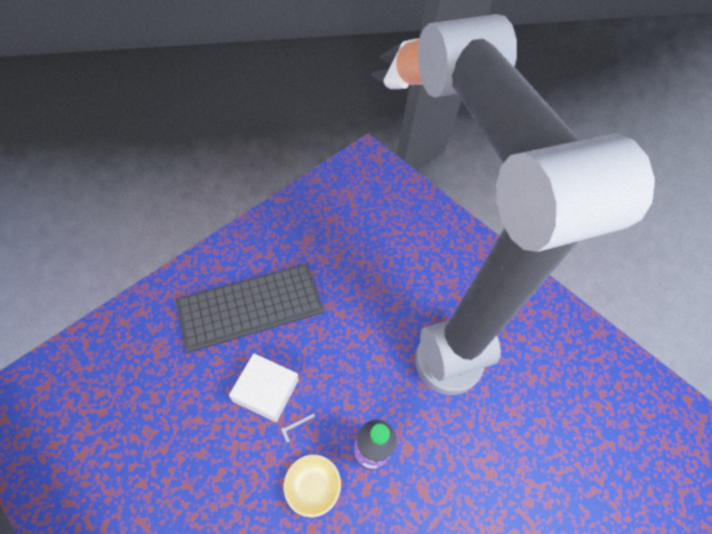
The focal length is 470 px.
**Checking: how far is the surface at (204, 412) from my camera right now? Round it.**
Around 36 in.

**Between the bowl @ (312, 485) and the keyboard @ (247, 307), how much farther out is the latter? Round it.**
The gap is 6 in.

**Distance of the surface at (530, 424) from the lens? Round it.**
About 37 in from the camera.

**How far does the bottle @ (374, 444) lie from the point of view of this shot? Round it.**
Depth: 31 in.

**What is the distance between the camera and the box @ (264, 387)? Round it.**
The camera is 36 in from the box @ (264, 387).

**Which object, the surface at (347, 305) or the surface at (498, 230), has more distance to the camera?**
the surface at (498, 230)

